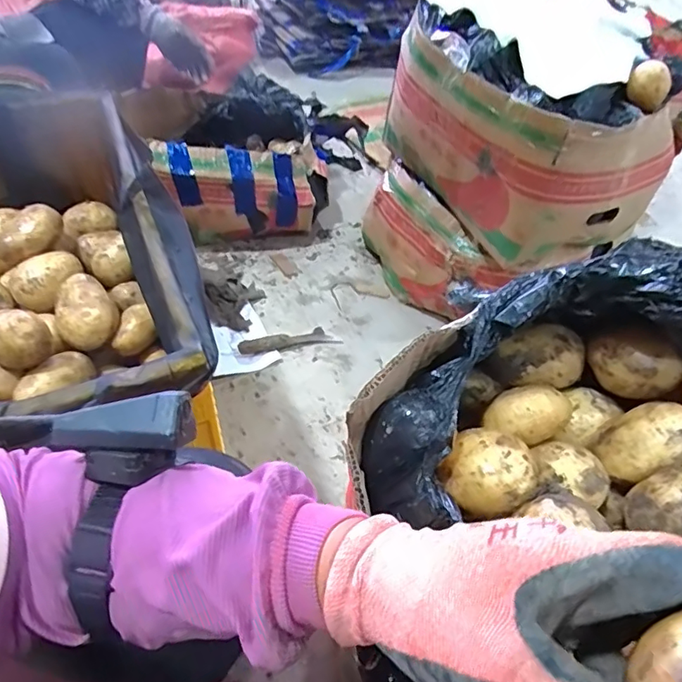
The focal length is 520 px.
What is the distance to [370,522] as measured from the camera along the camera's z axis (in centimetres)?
23.1

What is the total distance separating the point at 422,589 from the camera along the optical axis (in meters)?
0.194

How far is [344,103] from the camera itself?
190.4 centimetres

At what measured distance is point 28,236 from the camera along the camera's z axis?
2.270 ft

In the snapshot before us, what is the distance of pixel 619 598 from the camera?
7.10 inches

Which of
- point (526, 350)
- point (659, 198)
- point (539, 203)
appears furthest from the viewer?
point (659, 198)

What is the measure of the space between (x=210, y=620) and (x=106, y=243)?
63.6cm

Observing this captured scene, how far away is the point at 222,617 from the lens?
22.8 centimetres

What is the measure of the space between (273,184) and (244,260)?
0.190 m

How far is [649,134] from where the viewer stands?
0.787 metres

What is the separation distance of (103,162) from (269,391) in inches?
19.10

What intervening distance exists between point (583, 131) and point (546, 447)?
519mm

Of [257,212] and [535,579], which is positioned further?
[257,212]

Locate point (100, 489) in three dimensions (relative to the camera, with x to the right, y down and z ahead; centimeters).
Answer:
(-12.9, 8.0, 26.9)

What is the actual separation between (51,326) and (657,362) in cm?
64.0

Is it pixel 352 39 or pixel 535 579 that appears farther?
pixel 352 39

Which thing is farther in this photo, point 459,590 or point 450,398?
point 450,398

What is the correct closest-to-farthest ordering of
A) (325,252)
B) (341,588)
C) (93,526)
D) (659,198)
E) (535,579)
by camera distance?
(535,579) < (341,588) < (93,526) < (325,252) < (659,198)

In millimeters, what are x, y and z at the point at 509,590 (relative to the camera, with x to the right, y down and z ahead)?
(60, 90, 183)

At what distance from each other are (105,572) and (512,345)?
0.370 metres

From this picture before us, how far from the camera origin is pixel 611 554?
0.595 feet

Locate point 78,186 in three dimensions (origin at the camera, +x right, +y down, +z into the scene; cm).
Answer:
(-43.3, -25.2, 85.8)

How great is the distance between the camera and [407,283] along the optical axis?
1.150 meters
